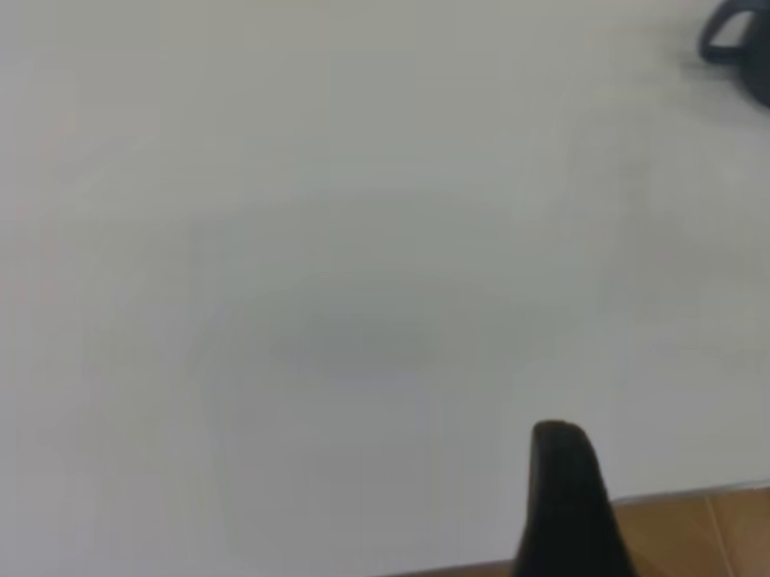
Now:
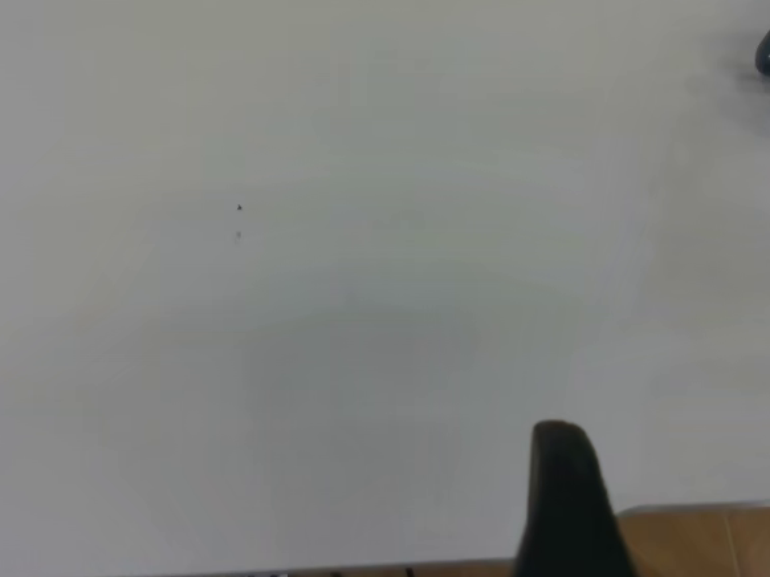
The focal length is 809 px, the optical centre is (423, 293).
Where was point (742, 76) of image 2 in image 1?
[684, 64]
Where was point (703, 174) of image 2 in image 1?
[655, 164]
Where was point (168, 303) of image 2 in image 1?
[130, 335]
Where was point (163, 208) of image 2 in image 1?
[117, 240]
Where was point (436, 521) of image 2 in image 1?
[420, 533]
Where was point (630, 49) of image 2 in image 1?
[574, 46]
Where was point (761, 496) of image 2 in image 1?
[739, 478]
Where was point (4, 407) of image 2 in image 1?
out of view
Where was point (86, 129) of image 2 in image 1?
[32, 165]
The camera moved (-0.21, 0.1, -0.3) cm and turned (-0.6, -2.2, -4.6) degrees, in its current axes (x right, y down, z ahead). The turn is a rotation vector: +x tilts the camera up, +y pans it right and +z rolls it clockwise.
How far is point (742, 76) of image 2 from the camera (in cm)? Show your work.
Match in image 1: (684, 64)
Lens distortion: small
Without the rotation = (684, 64) rotated by (0.6, 2.2, 4.6) degrees = (738, 75)
Shift in x = 738 - 742 = -4 px, too small to triangulate
Estimated depth ≈ 59.4 cm
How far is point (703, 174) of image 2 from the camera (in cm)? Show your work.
Match in image 1: (655, 164)
Lens distortion: small
Without the rotation = (655, 164) rotated by (0.6, 2.2, 4.6) degrees = (700, 174)
Shift in x = 700 - 703 = -3 px, too small to triangulate
Estimated depth ≈ 55.9 cm
